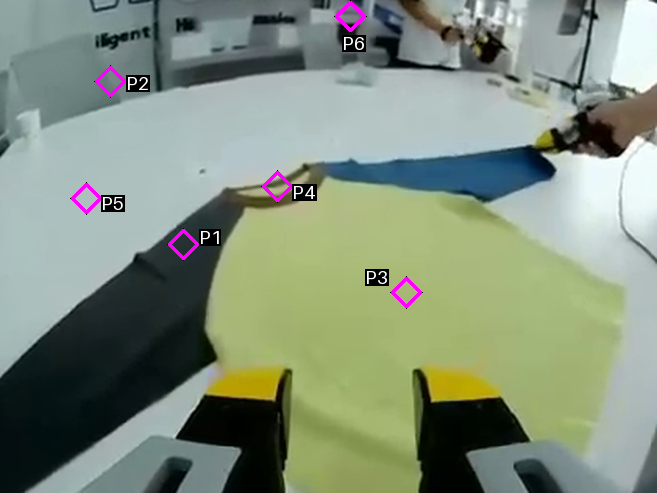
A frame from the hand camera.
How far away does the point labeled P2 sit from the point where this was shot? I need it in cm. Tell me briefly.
It's about 96.7 centimeters away.
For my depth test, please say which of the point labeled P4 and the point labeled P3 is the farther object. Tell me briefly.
The point labeled P4, it's more distant.
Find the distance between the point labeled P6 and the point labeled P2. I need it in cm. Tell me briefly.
Estimated: 213.8 centimeters.
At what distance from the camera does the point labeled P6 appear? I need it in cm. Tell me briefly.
The camera is 230.7 centimeters from the point labeled P6.
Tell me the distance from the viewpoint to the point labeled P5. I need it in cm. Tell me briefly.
That's 37.0 centimeters.
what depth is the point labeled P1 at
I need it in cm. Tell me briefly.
Somewhere near 30.9 centimeters.
